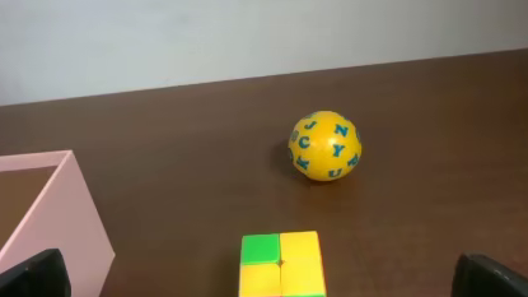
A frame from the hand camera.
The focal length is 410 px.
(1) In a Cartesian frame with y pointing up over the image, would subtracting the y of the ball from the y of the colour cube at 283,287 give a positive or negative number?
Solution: negative
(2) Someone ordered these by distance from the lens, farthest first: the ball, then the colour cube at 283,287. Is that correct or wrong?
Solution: correct
